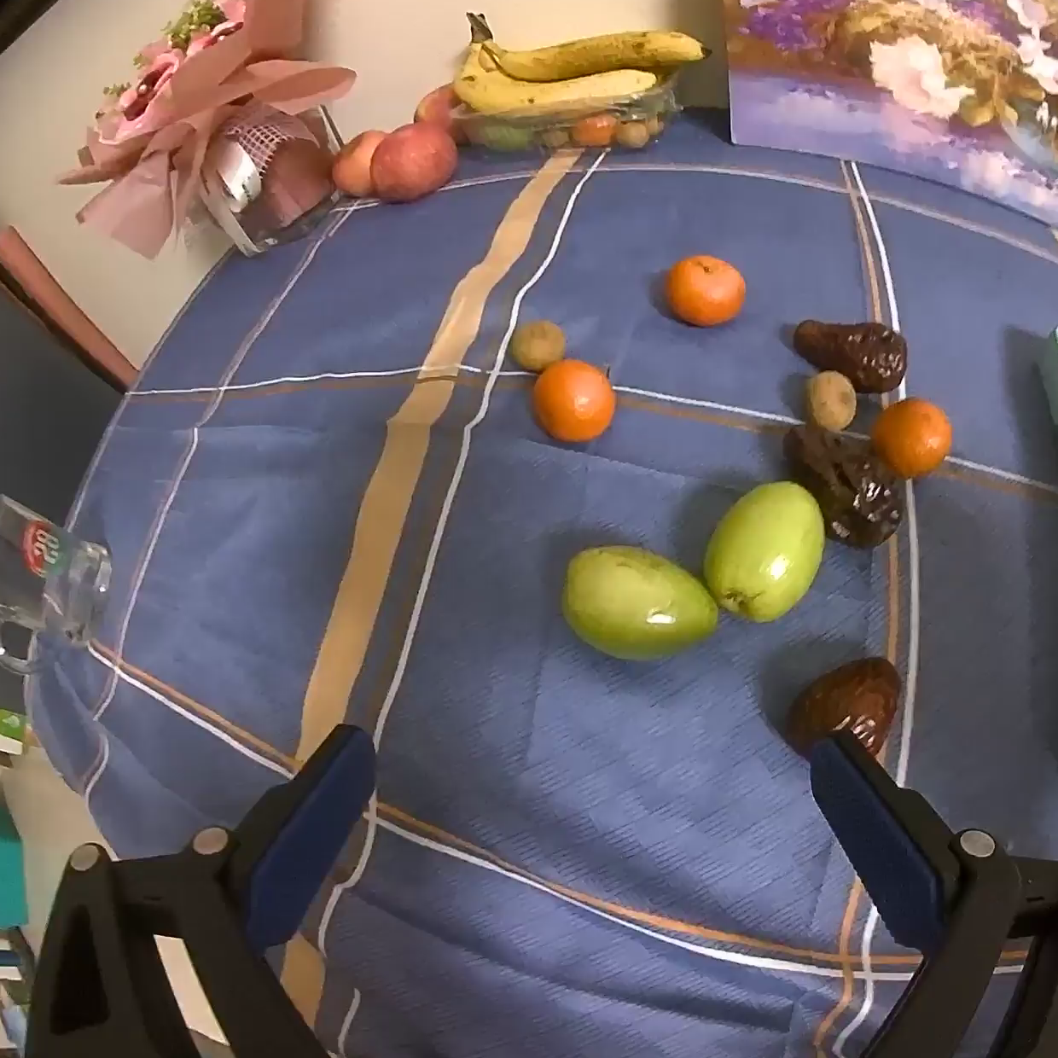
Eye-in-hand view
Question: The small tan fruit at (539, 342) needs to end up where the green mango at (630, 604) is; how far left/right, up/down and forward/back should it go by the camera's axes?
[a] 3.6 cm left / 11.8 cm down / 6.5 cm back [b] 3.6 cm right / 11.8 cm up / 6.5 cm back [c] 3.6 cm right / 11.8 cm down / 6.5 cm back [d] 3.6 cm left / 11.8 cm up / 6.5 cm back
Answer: [c] 3.6 cm right / 11.8 cm down / 6.5 cm back

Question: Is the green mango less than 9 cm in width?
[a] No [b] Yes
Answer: [b] Yes

